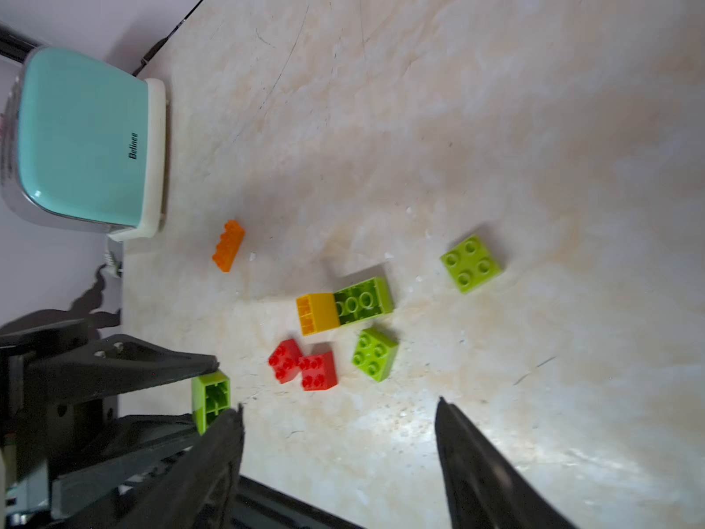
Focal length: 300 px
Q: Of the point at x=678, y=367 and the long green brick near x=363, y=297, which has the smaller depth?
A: the point at x=678, y=367
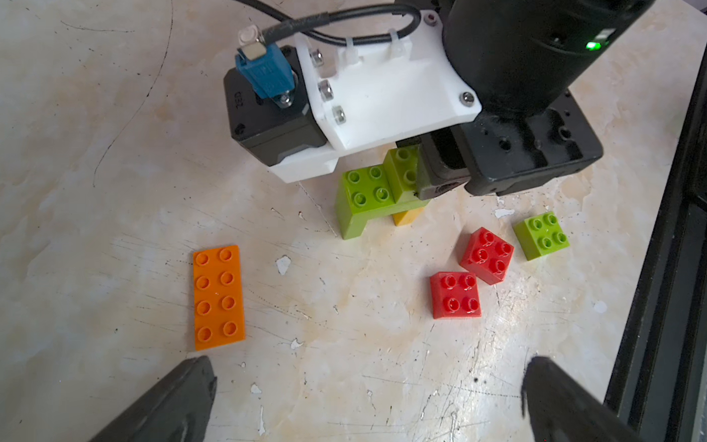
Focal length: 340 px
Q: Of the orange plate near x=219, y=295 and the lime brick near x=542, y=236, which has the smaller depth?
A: the orange plate
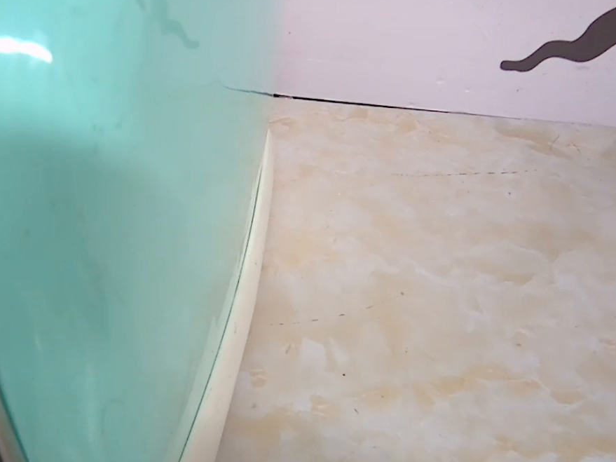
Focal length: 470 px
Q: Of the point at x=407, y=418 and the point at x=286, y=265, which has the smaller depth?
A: the point at x=407, y=418
